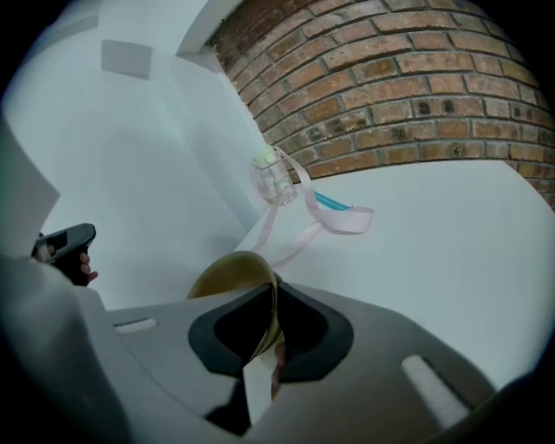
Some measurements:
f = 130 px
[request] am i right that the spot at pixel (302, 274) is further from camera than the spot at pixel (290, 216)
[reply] No.
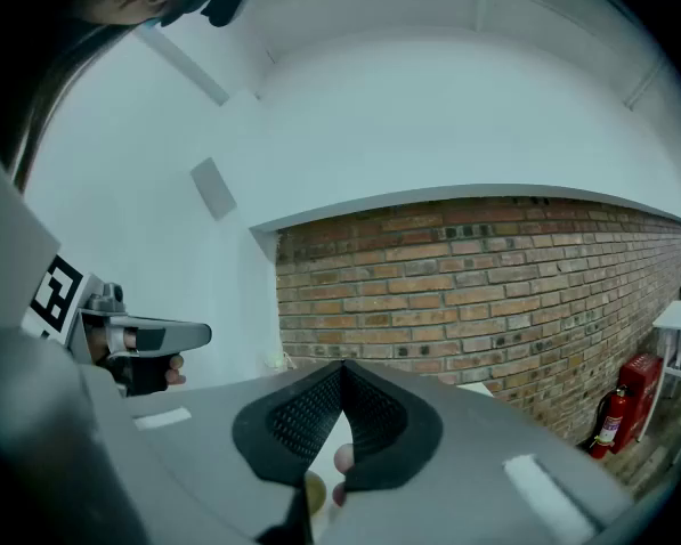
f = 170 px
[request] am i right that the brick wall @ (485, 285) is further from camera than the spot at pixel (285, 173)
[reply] No.
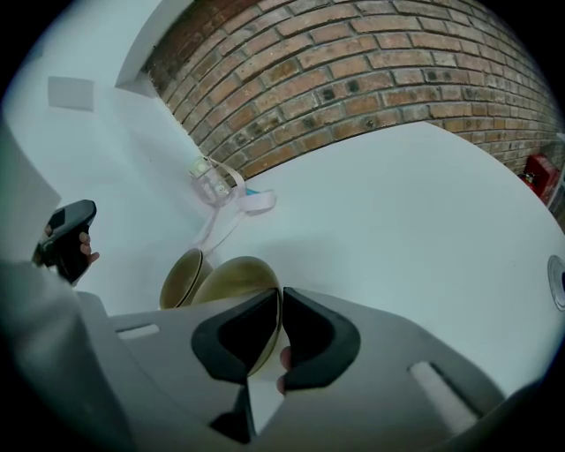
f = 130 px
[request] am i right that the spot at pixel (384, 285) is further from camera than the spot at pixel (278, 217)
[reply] No.
